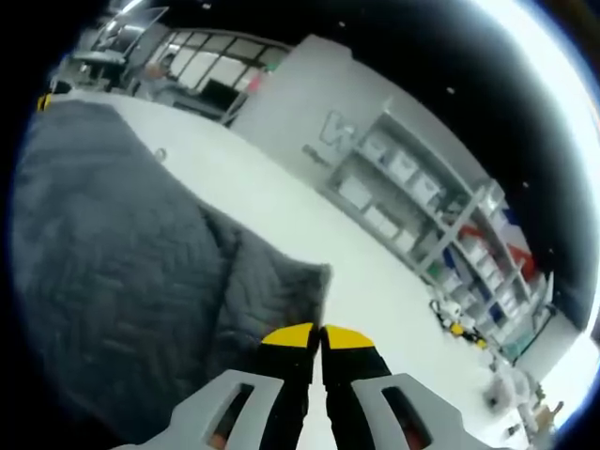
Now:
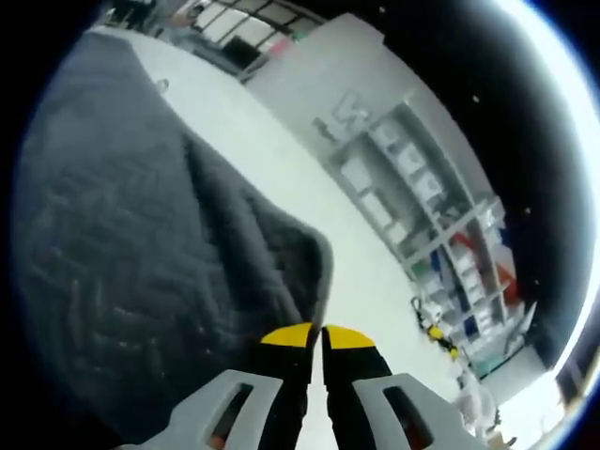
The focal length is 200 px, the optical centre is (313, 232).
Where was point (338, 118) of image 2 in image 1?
[326, 141]
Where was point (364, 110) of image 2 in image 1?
[349, 127]
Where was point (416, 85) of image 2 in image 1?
[392, 91]
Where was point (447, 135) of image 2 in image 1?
[432, 133]
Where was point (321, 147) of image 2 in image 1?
[315, 173]
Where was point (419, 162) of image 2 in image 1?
[412, 167]
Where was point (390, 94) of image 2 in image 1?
[370, 107]
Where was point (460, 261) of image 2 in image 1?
[472, 253]
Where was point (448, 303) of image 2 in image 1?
[469, 297]
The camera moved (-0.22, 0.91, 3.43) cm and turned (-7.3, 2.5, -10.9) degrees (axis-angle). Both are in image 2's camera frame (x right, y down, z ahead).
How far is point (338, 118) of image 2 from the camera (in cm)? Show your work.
Match in image 1: (326, 141)
Lens distortion: too large to triangulate
Depth ≈ 232.1 cm
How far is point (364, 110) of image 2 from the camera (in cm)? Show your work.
Match in image 1: (349, 127)
Lens distortion: too large to triangulate
Depth ≈ 221.8 cm
